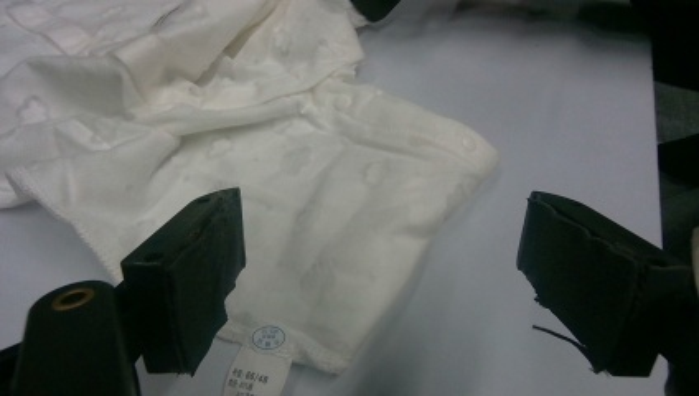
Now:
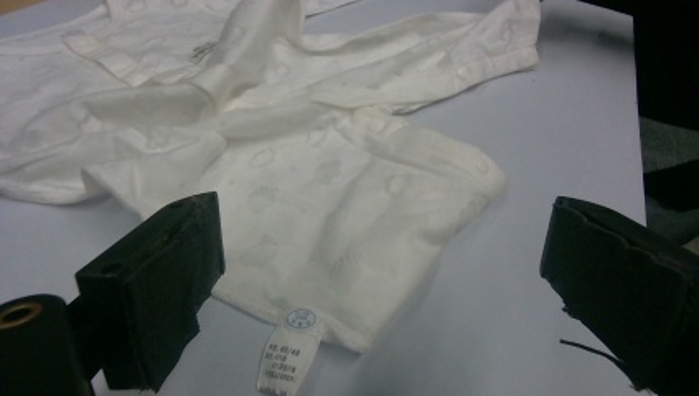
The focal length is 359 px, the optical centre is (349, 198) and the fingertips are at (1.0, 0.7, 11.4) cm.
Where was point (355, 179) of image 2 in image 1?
[327, 168]
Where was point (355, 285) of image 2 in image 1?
[329, 295]
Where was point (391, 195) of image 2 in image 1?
[368, 186]
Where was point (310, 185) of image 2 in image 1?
[276, 177]
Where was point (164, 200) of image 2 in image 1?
[109, 204]
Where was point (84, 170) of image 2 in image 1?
[7, 174]
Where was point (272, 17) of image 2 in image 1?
out of view
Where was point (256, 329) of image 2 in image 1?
[217, 350]
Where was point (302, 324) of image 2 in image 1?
[270, 344]
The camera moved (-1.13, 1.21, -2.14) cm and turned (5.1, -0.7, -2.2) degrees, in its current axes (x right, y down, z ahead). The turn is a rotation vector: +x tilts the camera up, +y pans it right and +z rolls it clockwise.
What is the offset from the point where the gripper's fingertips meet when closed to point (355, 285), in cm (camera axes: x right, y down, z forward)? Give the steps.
Same point in image 1: (329, 295)
Lens distortion: small
Without the rotation = (329, 295) rotated by (-5.1, 0.7, 2.2) degrees = (328, 329)
Shift in y = 329 - 285 = 44 px
Pixels from centre = 329 - 198 = 131 px
Depth = (focal length · move down - pixels from centre · move ahead) / shift = (359 · 1.21 - 131 · (-2.14)) / 44 = (434.39 - (-280.34)) / 44 = 714.73 / 44 = 16.2 cm
Right of the camera = (x - centre x) · depth / focal length = (355 - 349) · 16.2 / 359 = 0.3 cm
Down from the camera = (y - centre y) · depth / focal length = (285 - 198) · 16.2 / 359 = 3.9 cm
From the fingertips = (right, down, depth) - fingertips = (0.3, 3.9, 16.2) - (1.0, 0.7, 11.4) = (-0.7, 3.2, 4.8) cm
Between the fingers? no
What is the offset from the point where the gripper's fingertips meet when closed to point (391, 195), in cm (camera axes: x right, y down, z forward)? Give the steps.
Same point in image 1: (368, 186)
Lens distortion: small
Without the rotation = (368, 186) rotated by (-5.1, 0.7, 2.2) degrees = (372, 219)
Shift in y = 219 - 195 = 24 px
Pixels from centre = 219 - 198 = 21 px
Depth = (focal length · move down - pixels from centre · move ahead) / shift = (359 · 1.21 - 21 · (-2.14)) / 24 = (434.39 - (-44.94)) / 24 = 479.33 / 24 = 20.0 cm
Right of the camera = (x - centre x) · depth / focal length = (391 - 349) · 20.0 / 359 = 2.3 cm
Down from the camera = (y - centre y) · depth / focal length = (195 - 198) · 20.0 / 359 = -0.2 cm
From the fingertips = (right, down, depth) - fingertips = (2.3, -0.2, 20.0) - (1.0, 0.7, 11.4) = (1.3, -0.9, 8.6) cm
Between the fingers? no
